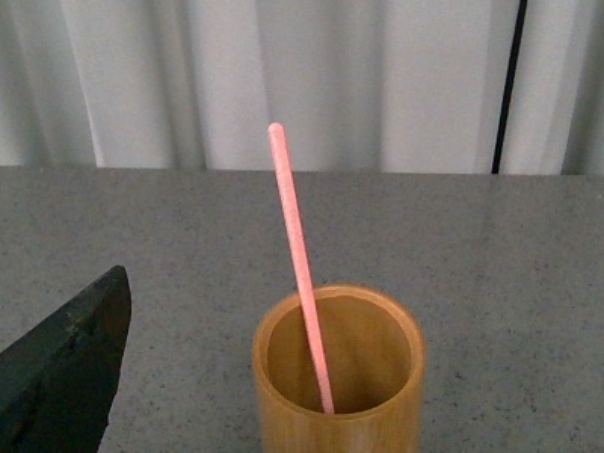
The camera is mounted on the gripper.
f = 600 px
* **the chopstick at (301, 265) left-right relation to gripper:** Left.
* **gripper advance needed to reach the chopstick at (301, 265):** 16.0 cm.
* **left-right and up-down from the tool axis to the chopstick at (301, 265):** Left by 1.6 cm and down by 13.4 cm.
